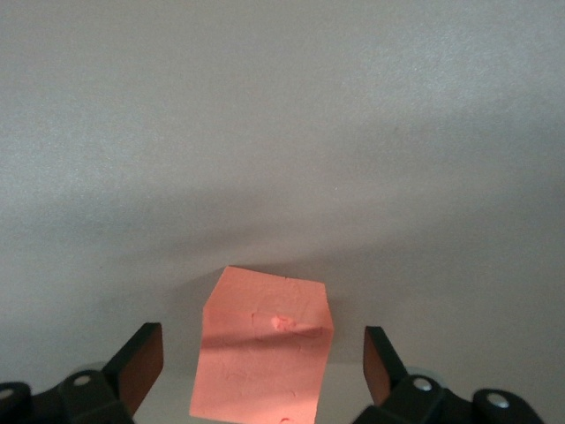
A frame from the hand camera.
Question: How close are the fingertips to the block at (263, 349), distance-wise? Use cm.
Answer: 0.5 cm

